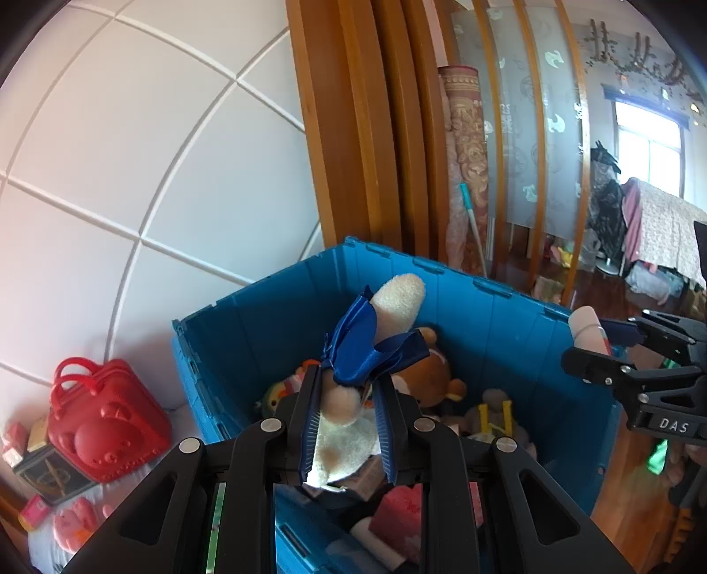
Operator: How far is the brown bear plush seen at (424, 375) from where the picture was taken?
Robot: Approximately 43 centimeters.
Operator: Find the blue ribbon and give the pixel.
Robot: (356, 347)
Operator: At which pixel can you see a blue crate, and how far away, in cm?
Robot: (248, 318), 49 centimeters
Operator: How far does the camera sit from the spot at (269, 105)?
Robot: Approximately 53 centimeters.
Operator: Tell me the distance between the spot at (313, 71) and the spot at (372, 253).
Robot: Approximately 45 centimeters.
